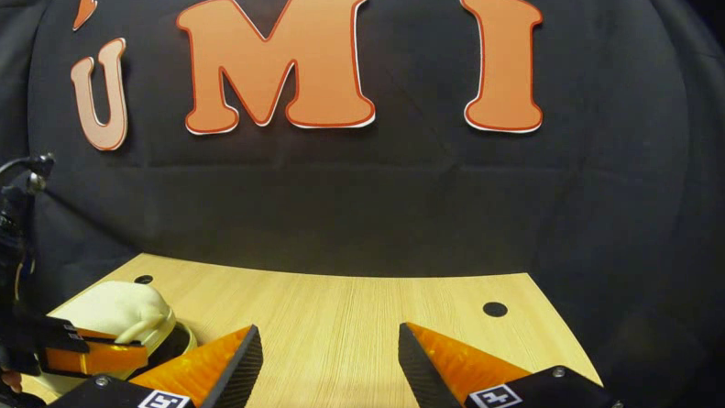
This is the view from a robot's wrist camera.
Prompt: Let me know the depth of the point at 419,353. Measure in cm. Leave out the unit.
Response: 12.3

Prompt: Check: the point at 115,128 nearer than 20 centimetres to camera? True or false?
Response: False.

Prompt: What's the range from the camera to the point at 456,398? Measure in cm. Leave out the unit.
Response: 8.1

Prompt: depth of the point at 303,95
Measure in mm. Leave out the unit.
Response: 476

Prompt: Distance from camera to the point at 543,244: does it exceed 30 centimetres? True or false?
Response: True.

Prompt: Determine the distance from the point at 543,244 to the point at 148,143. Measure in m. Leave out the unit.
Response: 0.954

